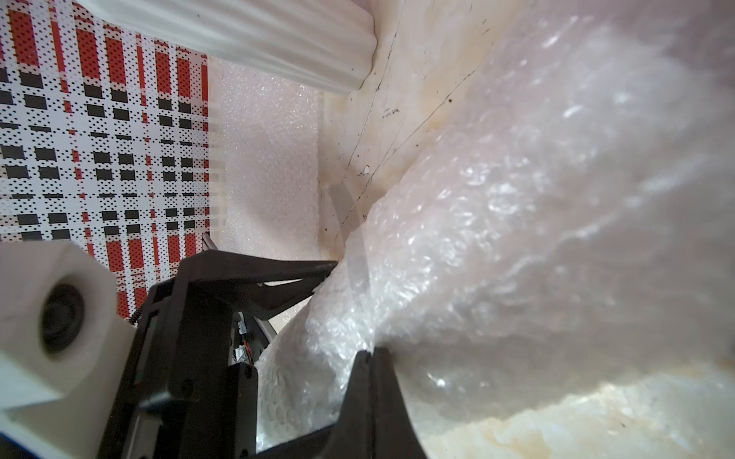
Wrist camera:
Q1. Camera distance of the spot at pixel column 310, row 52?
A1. Estimated at 164 mm.

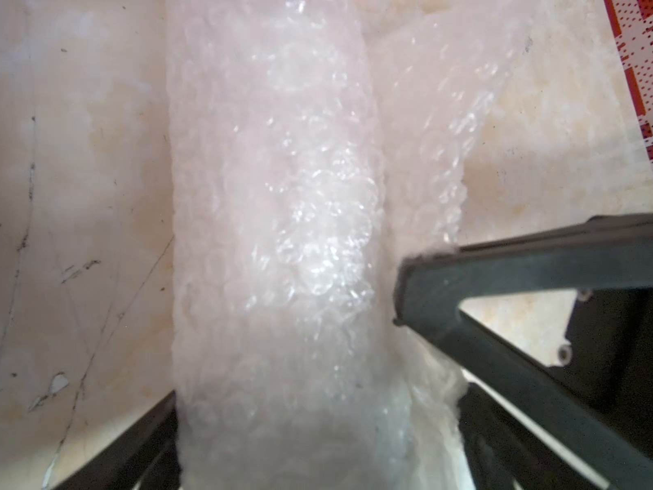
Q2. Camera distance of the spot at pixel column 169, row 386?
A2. Estimated at 133 mm.

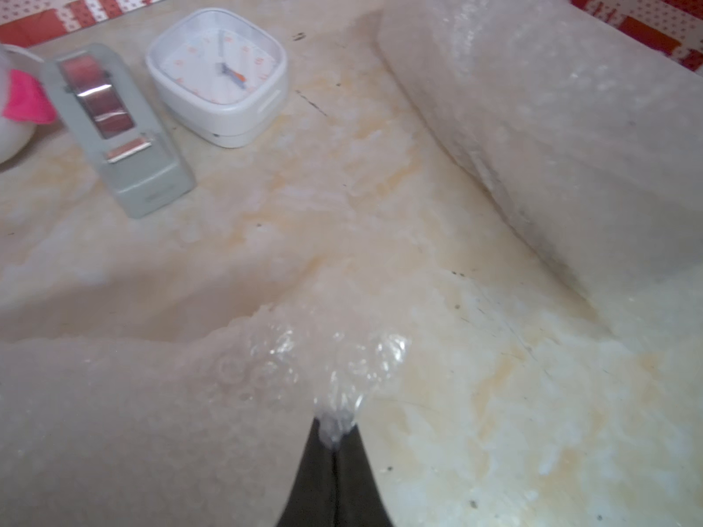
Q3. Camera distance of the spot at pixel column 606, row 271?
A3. Estimated at 185 mm.

